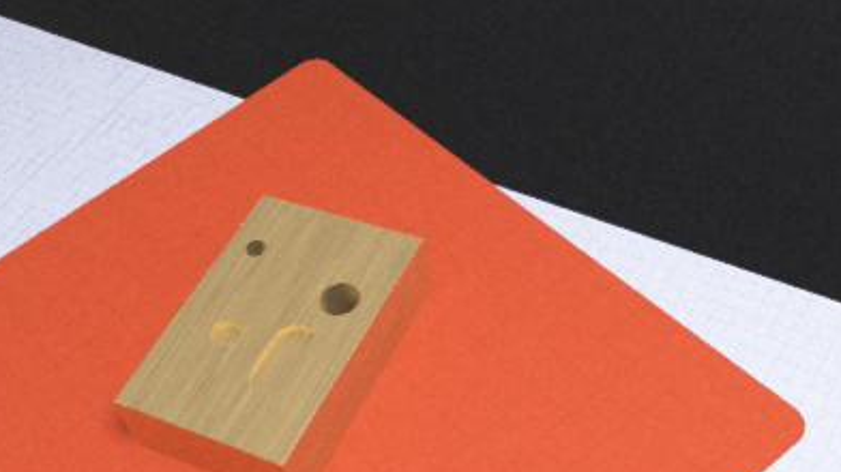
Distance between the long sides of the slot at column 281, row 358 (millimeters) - 26 mm
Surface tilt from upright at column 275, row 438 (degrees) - 90 degrees
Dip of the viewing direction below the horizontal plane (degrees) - 47 degrees
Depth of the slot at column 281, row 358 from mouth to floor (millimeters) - 5 mm
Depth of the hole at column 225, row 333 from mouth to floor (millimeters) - 7 mm
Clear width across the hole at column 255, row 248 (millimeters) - 14 mm
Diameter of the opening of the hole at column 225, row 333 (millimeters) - 20 mm
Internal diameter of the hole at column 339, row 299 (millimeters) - 26 mm
